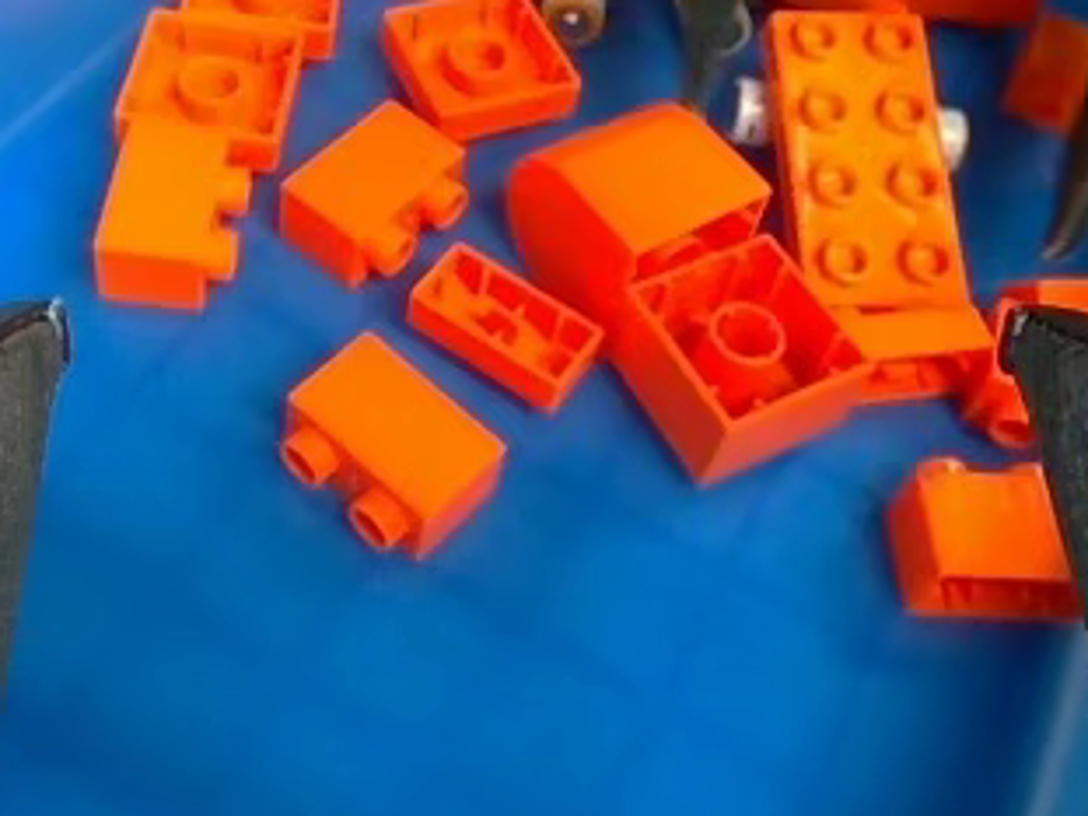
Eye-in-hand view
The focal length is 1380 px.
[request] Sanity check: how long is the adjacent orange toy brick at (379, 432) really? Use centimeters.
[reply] About 3.1 cm.
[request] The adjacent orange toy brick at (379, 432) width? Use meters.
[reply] Something like 0.021 m.
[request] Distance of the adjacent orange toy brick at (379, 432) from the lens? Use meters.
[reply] Approximately 0.208 m.
